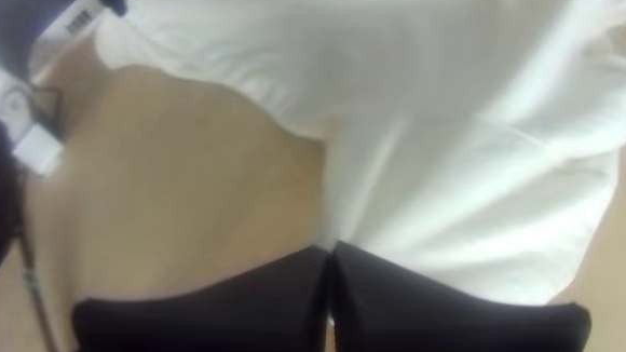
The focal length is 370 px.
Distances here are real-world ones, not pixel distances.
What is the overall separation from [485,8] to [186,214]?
0.339 m

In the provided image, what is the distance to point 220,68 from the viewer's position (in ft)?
1.253

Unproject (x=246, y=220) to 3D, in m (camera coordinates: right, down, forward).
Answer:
(-0.053, 0.036, 0.291)

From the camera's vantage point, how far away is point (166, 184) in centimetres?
33.8

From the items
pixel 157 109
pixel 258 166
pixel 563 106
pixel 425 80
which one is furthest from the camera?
pixel 157 109

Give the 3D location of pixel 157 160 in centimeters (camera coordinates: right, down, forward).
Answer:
(-16.1, -1.4, 35.9)

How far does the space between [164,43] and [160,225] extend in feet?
0.750

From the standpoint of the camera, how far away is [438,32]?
30.4 cm

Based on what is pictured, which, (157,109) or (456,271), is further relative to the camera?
(157,109)

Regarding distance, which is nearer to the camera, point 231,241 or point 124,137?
point 231,241

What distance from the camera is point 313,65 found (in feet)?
1.063

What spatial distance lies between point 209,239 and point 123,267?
0.328ft

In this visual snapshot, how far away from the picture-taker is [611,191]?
20.4 centimetres

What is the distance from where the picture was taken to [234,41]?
38.2cm

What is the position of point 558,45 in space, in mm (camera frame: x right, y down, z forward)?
(210, -109, 252)

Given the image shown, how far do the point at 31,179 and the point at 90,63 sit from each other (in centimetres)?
23.1

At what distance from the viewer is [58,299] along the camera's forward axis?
31.4 cm

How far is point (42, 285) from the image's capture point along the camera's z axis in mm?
330

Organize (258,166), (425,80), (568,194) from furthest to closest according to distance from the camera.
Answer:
(258,166)
(425,80)
(568,194)

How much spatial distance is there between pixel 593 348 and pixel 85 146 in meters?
0.557

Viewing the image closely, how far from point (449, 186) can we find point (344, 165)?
7.5 centimetres

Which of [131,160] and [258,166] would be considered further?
[131,160]

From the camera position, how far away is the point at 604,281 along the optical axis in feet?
0.595
